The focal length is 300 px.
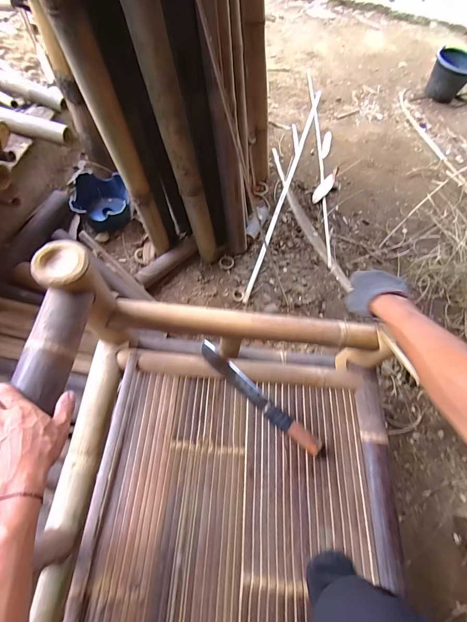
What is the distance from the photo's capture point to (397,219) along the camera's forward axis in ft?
4.667

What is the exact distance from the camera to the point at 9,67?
1.305 metres

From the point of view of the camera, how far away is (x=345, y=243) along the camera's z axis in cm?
133.6

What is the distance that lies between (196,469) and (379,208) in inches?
54.90

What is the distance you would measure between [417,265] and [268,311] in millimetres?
696

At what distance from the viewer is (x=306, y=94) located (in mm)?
1770

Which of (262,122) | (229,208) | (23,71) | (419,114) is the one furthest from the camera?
(419,114)

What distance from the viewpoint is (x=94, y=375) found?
2.226 feet

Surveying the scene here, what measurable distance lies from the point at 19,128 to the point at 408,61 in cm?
239.3

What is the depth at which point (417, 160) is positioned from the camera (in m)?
1.591

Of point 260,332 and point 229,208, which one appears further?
point 229,208

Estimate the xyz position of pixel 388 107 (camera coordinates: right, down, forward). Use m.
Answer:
(0.922, -1.214, 1.795)

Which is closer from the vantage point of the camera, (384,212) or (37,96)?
(37,96)

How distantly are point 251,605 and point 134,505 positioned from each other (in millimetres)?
271

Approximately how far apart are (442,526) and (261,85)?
1.549 metres

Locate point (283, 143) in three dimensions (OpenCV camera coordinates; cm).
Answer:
(25.8, -87.0, 156.3)

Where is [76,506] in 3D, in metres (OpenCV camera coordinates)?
(-0.299, 0.373, 0.575)

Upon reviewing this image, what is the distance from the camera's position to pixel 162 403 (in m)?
0.684

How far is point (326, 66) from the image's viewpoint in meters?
1.941

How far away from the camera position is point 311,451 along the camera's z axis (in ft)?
2.117

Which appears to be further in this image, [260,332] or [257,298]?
[257,298]

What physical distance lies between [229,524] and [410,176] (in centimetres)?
174.9

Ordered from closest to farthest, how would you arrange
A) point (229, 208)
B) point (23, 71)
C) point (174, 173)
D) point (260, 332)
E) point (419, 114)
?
1. point (260, 332)
2. point (174, 173)
3. point (229, 208)
4. point (23, 71)
5. point (419, 114)
